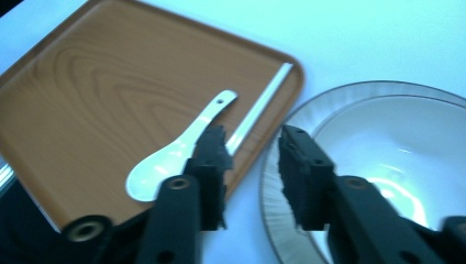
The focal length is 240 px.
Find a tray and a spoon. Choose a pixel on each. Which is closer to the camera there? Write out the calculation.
Tray: pixel (110, 87), depth: about 29.5 cm
Spoon: pixel (162, 165), depth: about 21.7 cm
Depths: 21.7 < 29.5
Answer: spoon
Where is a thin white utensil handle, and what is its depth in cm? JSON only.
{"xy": [257, 108], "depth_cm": 23.4}
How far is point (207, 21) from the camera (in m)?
0.318
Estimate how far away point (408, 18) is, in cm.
25.4
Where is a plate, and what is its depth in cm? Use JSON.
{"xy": [386, 127], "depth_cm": 19.2}
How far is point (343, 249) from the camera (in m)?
0.065
